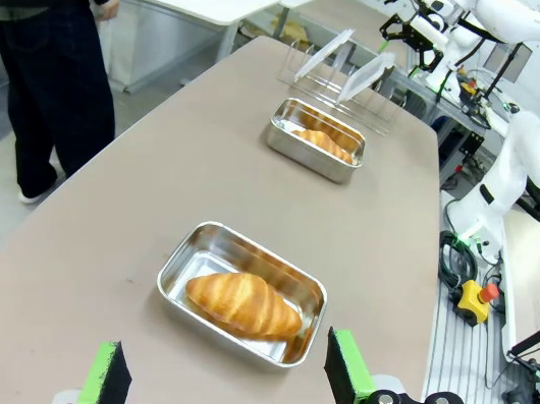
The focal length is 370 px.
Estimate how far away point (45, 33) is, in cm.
68.2
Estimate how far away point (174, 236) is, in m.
0.503
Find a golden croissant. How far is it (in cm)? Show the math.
Pixel: (239, 301)
Edge pixels: (204, 277), (292, 335)
Size in the image = √((292 - 204)² + (335 - 277)²) = 105 px
True size ≈ 12.8 cm
Depth = focal length × true size / size in the image = 370 × 12.8 / 105 = 45.1 cm
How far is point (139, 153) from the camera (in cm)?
58.5
